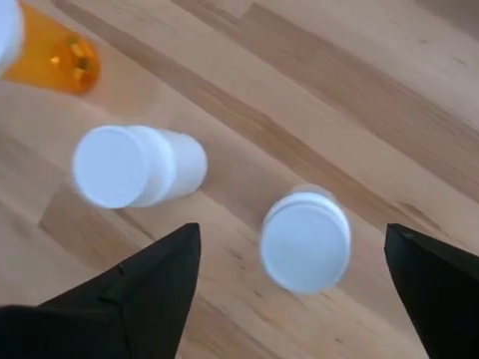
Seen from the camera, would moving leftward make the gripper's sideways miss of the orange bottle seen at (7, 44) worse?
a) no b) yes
a) no
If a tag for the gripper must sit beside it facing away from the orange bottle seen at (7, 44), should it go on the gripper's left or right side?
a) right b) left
a) right
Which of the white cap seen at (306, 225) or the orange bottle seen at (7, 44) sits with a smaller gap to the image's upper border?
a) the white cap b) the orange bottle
b) the orange bottle
